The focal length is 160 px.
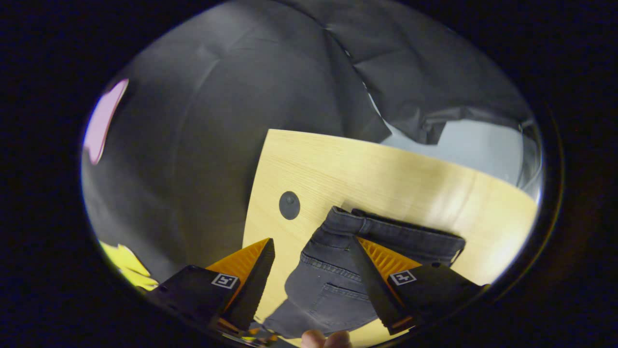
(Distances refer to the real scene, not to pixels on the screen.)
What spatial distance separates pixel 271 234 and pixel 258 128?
26.7cm

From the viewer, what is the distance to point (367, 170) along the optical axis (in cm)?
18.5

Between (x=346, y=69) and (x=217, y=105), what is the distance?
389 millimetres

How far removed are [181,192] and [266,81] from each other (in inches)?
12.31

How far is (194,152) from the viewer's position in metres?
0.233

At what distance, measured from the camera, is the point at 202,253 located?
0.271 metres

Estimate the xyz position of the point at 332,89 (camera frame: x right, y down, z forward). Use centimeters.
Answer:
(5.9, -26.4, 34.5)

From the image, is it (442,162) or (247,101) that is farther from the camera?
(247,101)

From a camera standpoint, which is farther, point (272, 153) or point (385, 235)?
point (272, 153)

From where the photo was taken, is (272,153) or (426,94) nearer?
(272,153)

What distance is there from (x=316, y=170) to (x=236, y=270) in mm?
191

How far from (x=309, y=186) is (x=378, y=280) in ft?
0.626

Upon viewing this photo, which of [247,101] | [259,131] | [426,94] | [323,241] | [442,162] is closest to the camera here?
[442,162]

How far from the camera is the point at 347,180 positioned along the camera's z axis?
203 millimetres

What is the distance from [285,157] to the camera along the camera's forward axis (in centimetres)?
29.2

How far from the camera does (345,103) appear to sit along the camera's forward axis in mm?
423

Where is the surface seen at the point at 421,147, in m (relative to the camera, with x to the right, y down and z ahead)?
(0.630, -0.197, 0.696)

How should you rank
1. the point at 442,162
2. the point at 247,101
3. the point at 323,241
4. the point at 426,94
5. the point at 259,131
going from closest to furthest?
the point at 442,162, the point at 323,241, the point at 247,101, the point at 259,131, the point at 426,94

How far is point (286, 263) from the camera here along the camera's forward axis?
26.6 centimetres

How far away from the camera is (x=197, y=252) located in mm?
260

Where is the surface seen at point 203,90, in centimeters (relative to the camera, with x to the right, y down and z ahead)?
(-20.4, -19.0, 19.5)

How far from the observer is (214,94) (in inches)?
8.54

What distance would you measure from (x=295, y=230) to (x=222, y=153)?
0.227 meters
